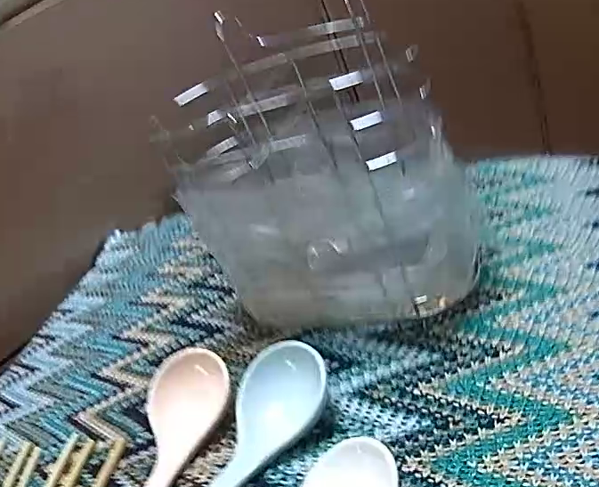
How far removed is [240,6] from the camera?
21.27 inches

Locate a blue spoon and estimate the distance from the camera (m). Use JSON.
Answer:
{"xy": [285, 385], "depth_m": 0.246}

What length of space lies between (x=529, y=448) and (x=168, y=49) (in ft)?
1.600

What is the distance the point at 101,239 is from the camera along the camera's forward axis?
55.6cm

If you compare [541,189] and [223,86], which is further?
[223,86]

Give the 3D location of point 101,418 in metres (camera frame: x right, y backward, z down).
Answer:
(-0.122, -0.306, 0.101)

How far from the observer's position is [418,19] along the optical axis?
0.628 metres

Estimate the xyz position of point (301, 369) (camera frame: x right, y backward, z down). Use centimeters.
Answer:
(0.1, -24.5, 5.7)

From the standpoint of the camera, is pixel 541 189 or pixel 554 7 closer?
pixel 541 189

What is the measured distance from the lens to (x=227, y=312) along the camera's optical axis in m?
0.350

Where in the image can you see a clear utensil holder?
(334, 224)

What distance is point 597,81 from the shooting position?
0.786 m

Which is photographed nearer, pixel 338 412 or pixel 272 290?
pixel 338 412

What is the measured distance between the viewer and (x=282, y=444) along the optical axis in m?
0.227

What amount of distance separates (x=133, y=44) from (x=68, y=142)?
0.114 metres

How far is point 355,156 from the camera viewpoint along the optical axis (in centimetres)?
23.0

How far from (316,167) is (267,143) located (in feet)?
0.081

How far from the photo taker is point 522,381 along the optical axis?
21.8 cm

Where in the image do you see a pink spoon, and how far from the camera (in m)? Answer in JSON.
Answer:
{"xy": [186, 393], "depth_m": 0.270}

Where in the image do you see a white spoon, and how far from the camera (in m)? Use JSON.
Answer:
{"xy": [350, 482], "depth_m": 0.193}

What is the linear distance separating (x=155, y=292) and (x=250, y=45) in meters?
0.292
